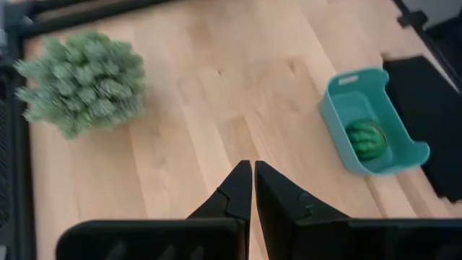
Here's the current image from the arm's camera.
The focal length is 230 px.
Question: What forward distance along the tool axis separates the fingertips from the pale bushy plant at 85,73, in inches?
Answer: about 6.9 inches

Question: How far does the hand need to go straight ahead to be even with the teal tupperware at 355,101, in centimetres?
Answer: about 28.8 centimetres

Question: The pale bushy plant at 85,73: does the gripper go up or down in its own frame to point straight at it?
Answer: up

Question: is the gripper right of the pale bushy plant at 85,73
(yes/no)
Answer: yes

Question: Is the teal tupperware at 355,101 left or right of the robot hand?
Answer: right

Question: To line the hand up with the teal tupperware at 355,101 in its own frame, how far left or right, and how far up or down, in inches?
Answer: right: 7.6 inches, then down: 1.1 inches

